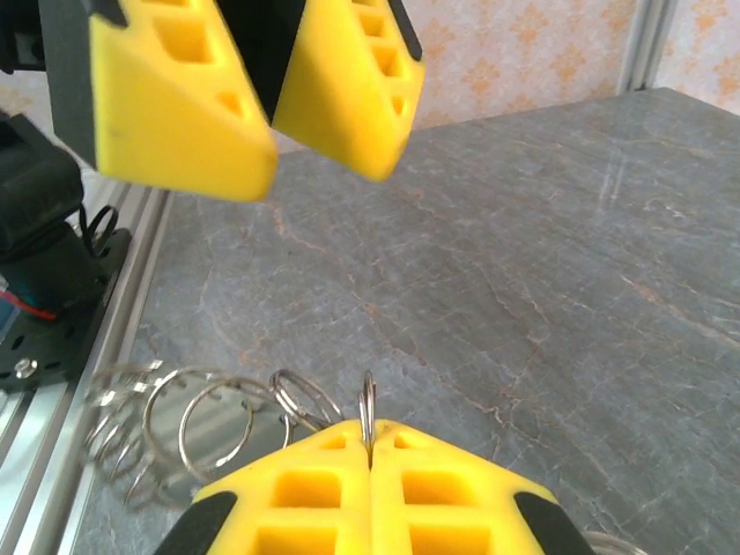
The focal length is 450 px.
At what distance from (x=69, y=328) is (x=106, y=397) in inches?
3.29

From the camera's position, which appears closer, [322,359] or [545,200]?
[322,359]

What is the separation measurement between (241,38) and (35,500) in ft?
0.925

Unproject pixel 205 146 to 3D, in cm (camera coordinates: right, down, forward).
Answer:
(-3.4, -2.5, 9.0)

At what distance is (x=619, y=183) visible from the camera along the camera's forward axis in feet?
1.527

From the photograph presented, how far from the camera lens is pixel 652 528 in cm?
21.7

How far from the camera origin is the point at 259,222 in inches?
18.66

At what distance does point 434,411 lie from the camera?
0.280 metres

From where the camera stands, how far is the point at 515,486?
6.5 centimetres

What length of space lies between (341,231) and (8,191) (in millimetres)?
259

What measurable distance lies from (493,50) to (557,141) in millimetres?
200

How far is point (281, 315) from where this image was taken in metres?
0.361

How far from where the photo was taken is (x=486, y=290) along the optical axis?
0.359 metres

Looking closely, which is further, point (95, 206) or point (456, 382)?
point (95, 206)

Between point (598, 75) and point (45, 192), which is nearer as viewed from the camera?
point (45, 192)

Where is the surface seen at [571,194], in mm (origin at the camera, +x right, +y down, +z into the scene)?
(200, -80, 457)

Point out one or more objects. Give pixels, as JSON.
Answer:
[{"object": "keyring", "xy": [215, 423]}]

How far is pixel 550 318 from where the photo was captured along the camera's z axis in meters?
0.329
